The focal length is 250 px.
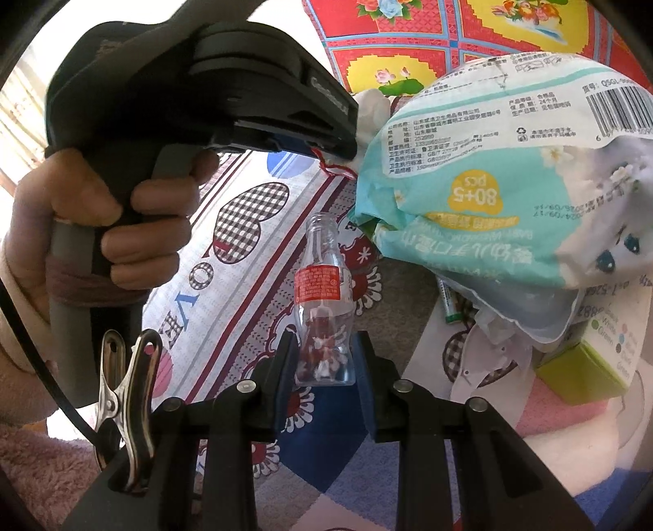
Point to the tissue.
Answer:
(374, 108)

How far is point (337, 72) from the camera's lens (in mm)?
237

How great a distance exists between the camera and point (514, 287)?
0.243ft

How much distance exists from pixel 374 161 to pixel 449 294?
93 mm

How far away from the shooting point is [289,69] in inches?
2.31

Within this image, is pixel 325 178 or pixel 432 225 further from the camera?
pixel 325 178

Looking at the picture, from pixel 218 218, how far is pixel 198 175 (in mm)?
145

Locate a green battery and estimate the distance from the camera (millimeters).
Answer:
(448,302), 133 millimeters

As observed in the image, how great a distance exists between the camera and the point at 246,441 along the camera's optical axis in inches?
2.25

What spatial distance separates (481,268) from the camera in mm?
83

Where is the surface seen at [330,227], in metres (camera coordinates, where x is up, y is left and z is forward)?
(0.031, -0.001, 0.157)

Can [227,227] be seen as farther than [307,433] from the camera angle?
Yes

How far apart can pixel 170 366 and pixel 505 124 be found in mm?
276

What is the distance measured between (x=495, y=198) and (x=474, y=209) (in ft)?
0.034

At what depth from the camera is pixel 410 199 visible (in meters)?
0.114

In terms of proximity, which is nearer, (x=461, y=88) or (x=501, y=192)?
(x=501, y=192)

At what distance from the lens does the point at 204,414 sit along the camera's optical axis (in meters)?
0.068

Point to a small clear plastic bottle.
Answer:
[325, 298]

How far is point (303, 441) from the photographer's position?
12.3 cm

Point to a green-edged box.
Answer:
(592, 360)

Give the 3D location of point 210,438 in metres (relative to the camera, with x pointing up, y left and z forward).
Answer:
(-0.045, 0.032, 0.053)
